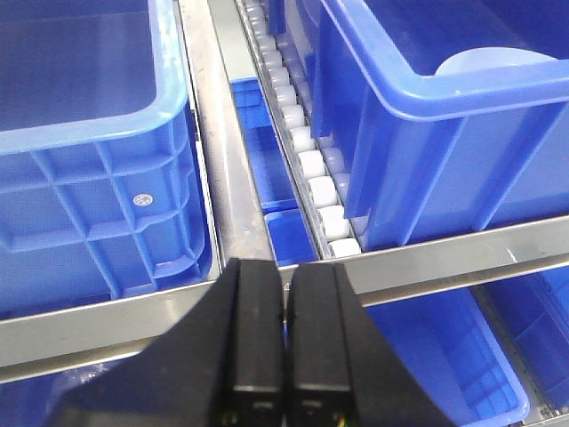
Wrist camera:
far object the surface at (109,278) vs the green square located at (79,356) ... Can't see any green square
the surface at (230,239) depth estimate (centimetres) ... 33.8
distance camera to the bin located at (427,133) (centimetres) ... 24.7
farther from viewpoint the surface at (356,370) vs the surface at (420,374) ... surface at (420,374)
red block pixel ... Red block not found
